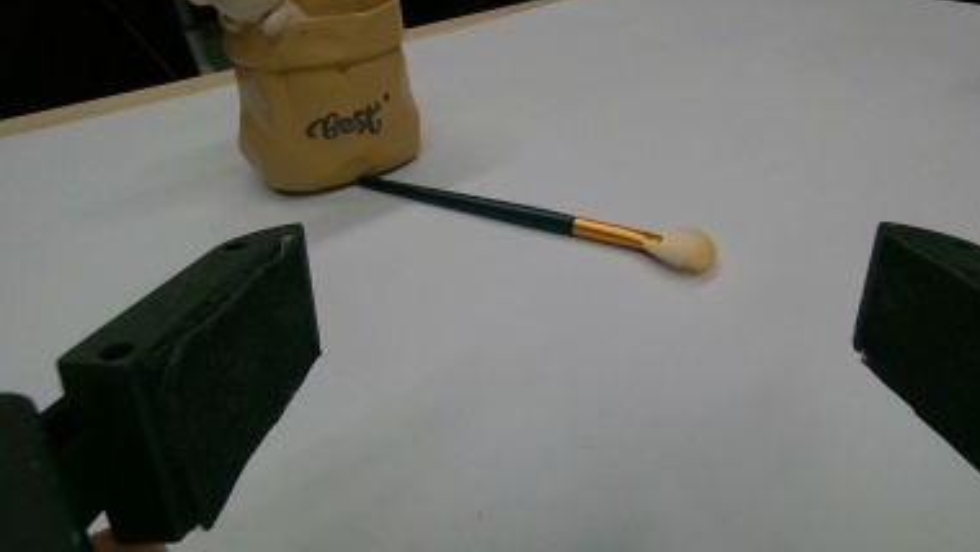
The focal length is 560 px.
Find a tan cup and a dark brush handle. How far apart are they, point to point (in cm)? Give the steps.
Tan cup: at (328, 109), depth ≈ 23.7 cm
Dark brush handle: at (532, 217), depth ≈ 23.0 cm
Gap in the image plane ≈ 9.8 cm
Depth gap = 23.7 - 23.0 = 0.7 cm
Straight-line distance = sqrt(gap in the image plane^2 + depth gap^2) = sqrt(9.8^2 + 0.7^2) = 9.8 cm
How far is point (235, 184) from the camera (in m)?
0.263
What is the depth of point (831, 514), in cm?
13.2
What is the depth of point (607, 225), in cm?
22.1
